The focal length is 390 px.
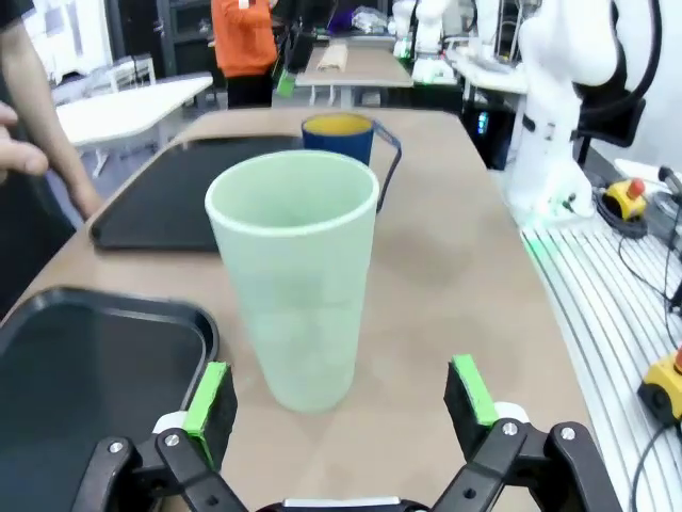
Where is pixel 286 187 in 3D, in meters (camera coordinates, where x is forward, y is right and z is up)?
(0.231, -0.033, 0.046)

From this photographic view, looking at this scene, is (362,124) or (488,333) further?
(362,124)

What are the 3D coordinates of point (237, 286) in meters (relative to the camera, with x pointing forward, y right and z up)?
(0.190, -0.052, -0.012)

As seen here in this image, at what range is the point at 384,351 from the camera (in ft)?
0.996

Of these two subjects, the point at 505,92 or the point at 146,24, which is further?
the point at 146,24

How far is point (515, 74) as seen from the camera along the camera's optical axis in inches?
73.20

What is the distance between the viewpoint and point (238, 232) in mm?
157

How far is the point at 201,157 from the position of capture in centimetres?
62.3

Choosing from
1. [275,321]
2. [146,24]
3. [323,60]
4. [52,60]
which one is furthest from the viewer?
[146,24]

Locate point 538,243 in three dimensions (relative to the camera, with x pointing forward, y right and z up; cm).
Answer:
(65.3, 36.8, 3.5)

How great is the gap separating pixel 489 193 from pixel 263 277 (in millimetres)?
435

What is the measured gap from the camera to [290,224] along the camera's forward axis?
0.803 ft

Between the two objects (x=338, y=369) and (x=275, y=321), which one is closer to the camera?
(x=275, y=321)

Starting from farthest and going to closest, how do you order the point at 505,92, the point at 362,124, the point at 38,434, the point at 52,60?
the point at 52,60 → the point at 505,92 → the point at 362,124 → the point at 38,434

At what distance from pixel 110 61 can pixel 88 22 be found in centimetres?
62.6

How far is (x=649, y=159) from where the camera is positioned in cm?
221.9

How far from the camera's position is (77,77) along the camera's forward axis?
10.107 feet

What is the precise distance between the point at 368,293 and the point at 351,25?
3890mm

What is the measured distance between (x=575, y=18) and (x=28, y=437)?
88.2cm

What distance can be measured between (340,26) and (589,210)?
3557mm

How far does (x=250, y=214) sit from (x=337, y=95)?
1951 mm

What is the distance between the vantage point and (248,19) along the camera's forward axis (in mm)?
1481

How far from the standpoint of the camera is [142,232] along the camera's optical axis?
44.0 cm
